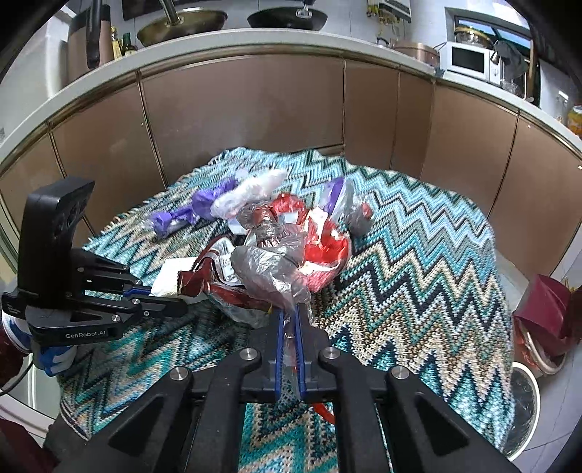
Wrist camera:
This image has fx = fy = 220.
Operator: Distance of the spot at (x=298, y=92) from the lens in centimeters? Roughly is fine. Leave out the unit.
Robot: 50
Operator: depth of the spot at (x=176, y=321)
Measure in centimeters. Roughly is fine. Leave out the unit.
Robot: 19
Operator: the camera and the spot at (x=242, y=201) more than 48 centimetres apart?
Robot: no
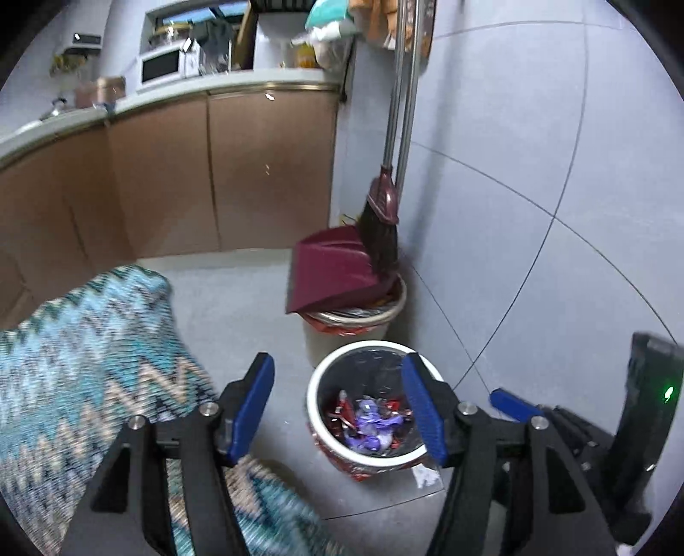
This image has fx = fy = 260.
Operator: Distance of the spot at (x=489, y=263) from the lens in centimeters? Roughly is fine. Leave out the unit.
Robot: 39
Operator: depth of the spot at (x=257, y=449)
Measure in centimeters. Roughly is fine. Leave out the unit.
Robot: 54
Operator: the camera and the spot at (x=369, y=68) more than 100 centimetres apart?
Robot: no
